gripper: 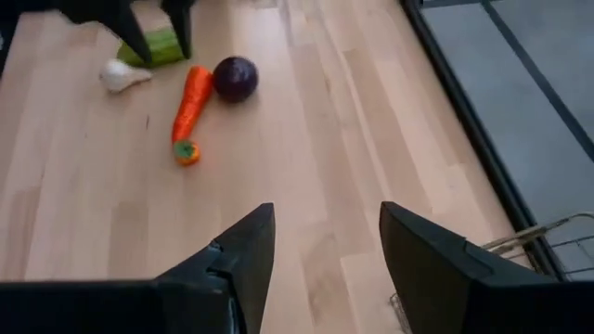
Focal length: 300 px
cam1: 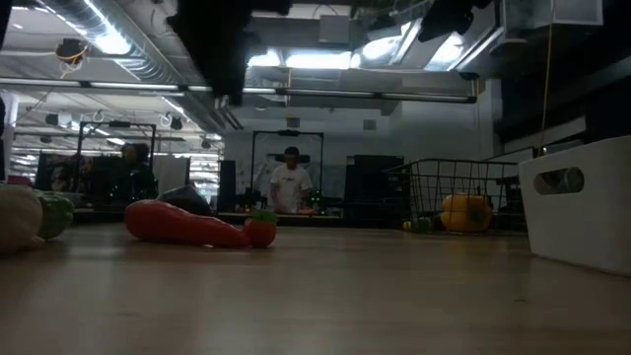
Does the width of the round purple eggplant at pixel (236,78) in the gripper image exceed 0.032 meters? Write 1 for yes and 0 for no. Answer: 1
